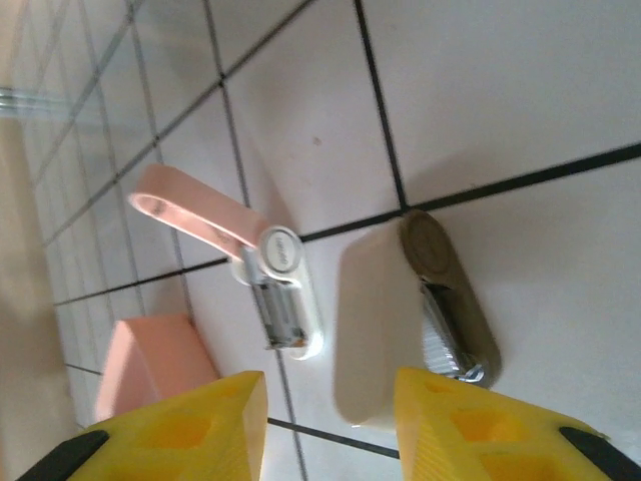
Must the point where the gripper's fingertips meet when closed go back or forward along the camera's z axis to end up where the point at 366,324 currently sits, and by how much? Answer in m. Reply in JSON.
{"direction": "forward", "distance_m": 0.028}

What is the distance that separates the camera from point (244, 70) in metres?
0.210

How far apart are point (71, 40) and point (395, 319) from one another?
47.0 centimetres

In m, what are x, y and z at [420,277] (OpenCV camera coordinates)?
(0.031, 0.010, 0.121)

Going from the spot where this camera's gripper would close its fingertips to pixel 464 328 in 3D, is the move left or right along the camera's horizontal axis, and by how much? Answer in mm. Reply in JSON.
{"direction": "right", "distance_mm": 45}

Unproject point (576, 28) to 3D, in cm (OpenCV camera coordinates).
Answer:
(6.9, -5.8, 10.6)

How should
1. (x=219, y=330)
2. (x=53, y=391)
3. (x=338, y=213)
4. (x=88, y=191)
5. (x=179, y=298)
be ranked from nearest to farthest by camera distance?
(x=338, y=213), (x=219, y=330), (x=179, y=298), (x=88, y=191), (x=53, y=391)

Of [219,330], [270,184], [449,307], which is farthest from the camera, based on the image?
[219,330]

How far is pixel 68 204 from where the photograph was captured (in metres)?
0.506

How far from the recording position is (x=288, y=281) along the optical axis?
187mm

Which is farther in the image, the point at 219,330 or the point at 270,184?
the point at 219,330

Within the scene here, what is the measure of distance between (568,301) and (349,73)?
0.115 meters

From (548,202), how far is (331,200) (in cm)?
8.8

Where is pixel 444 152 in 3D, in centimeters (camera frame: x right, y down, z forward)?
(4.3, -3.2, 13.7)

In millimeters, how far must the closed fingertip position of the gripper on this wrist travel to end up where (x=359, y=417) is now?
21

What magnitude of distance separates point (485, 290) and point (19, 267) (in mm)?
815

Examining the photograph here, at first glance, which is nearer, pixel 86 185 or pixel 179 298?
pixel 179 298

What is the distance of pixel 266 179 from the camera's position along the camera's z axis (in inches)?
8.22

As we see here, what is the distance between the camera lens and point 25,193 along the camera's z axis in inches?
28.31

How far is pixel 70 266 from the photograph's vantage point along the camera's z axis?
541 mm

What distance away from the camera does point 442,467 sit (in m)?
0.058

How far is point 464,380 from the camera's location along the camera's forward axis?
0.130 m

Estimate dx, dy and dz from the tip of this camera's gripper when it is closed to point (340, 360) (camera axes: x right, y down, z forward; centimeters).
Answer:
(0.4, 0.1, 2.8)

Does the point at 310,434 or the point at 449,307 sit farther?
the point at 310,434

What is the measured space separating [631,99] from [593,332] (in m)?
0.063

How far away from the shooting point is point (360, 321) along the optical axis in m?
0.123

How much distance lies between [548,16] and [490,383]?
0.370 ft
